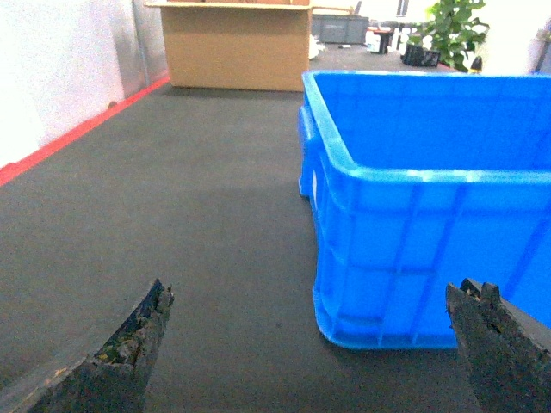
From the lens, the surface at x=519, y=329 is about 0.078 metres away.
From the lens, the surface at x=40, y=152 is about 0.689 metres away.
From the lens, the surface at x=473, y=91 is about 0.492 metres away.
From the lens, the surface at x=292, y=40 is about 1.060 metres away.
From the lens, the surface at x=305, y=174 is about 0.486 metres away.
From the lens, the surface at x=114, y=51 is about 0.986 metres away.
